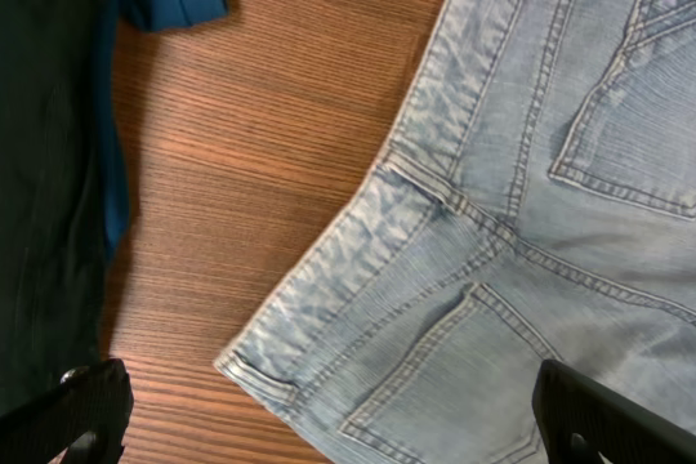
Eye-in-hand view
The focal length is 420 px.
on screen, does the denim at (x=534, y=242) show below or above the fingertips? above
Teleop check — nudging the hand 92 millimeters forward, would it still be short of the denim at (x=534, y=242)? yes
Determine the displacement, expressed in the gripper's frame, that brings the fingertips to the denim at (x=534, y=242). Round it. right: 13 centimeters, then down: 5 centimeters, then forward: 17 centimeters
